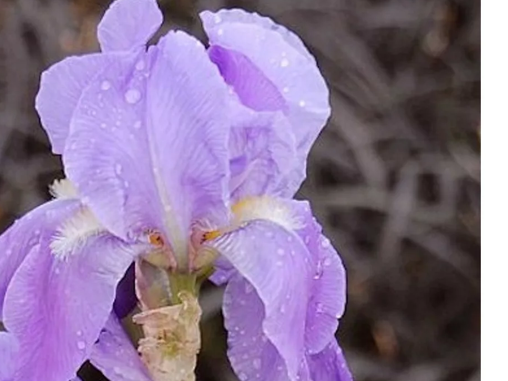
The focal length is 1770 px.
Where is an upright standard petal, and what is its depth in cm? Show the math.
Pixel: (153, 143)
Edges: (138, 238), (172, 32)
Size in the image = √((172 − 138)² + (238 − 32)²) = 209 px
Real size ≈ 6.3 cm
Depth = focal length × real size / size in the image = 1770 × 6.3 / 209 = 53.4 cm
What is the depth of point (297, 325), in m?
0.526
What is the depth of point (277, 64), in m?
0.554
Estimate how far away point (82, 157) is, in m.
0.532
